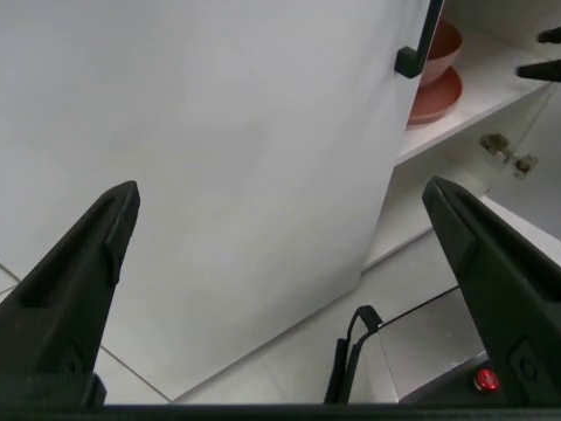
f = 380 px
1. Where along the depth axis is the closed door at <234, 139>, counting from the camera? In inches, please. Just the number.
10.9
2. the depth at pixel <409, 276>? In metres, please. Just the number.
0.840
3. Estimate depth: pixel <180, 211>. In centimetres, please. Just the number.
29.1
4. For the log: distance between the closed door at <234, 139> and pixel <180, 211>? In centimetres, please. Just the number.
6.9
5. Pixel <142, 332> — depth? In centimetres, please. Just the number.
37.0
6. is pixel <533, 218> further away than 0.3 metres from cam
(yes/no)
Yes.
